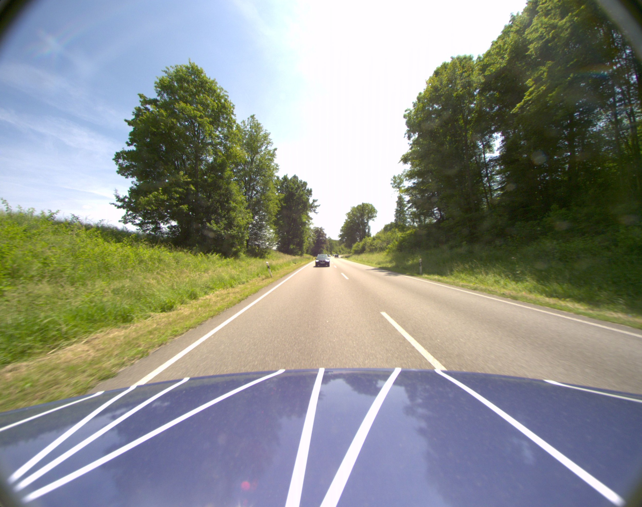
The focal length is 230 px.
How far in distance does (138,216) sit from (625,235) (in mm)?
27286

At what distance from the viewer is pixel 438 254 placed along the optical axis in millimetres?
22103

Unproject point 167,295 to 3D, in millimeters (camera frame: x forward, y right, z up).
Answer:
(7711, -5312, -1351)

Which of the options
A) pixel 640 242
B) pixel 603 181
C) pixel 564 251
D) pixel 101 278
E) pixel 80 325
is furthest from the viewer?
pixel 603 181

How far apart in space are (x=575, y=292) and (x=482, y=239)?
49.7ft

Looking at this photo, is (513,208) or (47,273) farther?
(513,208)

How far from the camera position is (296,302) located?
7923mm

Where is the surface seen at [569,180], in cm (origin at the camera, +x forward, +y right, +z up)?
(2297, 2520, 773)

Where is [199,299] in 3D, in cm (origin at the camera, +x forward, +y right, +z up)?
(865, -473, -165)

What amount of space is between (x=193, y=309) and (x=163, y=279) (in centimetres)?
338

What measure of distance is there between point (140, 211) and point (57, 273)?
12.2 metres

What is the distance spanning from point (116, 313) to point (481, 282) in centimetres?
1369

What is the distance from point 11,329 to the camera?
367 cm

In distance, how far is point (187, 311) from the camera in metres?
7.23

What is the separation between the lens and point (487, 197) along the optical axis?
28.9 m

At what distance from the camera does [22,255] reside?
7.33m

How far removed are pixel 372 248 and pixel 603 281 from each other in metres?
54.4

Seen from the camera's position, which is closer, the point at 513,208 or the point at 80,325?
the point at 80,325

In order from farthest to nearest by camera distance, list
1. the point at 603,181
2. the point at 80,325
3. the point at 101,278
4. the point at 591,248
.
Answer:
the point at 603,181 > the point at 591,248 > the point at 101,278 > the point at 80,325

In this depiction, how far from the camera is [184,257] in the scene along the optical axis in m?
14.2

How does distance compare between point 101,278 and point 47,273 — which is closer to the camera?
point 47,273

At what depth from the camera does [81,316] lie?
4691 mm

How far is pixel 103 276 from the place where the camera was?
8361mm
